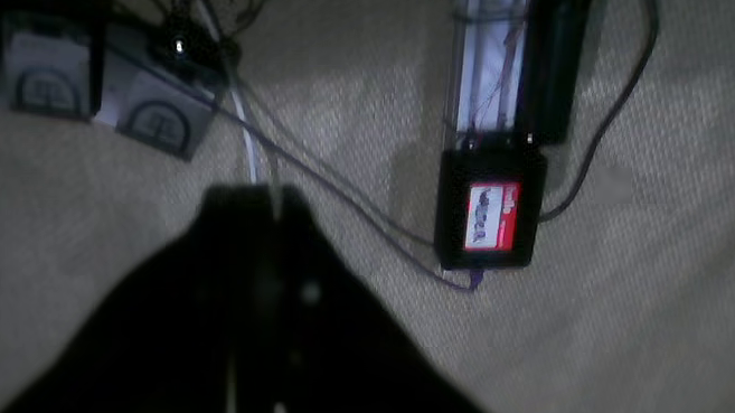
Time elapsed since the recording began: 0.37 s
From this vantage point, how far off is the surface at 578,273? Reply in plain English.
738 mm or so.

Not the pixel distance, the real one: how far is the surface at 390,256 from the surface at 578,273? Reply in plain English.
That's roughly 210 mm.

Compare the depth of the surface at 390,256 and the surface at 12,47. Which is farther? Reply in plain English.
I'd go with the surface at 390,256.

does the camera sit more than 800 mm from the red label seen at 489,214
Answer yes or no.
No

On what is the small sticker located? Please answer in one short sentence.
The sticker is on the black, box-shaped end of a device.

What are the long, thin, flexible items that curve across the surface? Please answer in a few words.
Cables or wires

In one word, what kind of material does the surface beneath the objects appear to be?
Fabric

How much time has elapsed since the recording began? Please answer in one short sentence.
The time elapsed since the recording began is 0.37 s.

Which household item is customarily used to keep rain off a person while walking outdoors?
An umbrella

